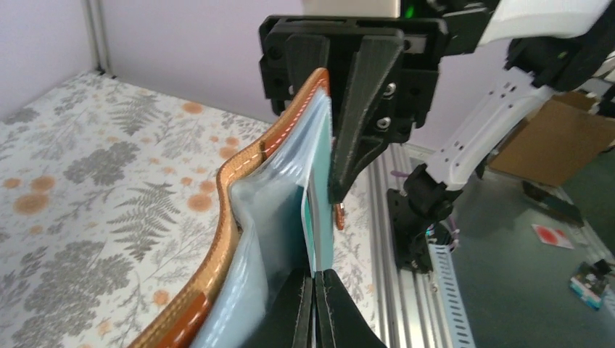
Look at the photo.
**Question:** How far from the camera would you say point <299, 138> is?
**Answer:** approximately 10.0 cm

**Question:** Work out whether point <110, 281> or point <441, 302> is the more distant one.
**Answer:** point <441, 302>

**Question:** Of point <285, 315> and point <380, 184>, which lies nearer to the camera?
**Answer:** point <285, 315>

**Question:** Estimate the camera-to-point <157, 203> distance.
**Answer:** approximately 52.2 cm

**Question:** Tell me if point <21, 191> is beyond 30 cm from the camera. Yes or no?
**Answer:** yes

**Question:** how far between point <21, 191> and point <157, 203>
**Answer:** approximately 19.3 cm

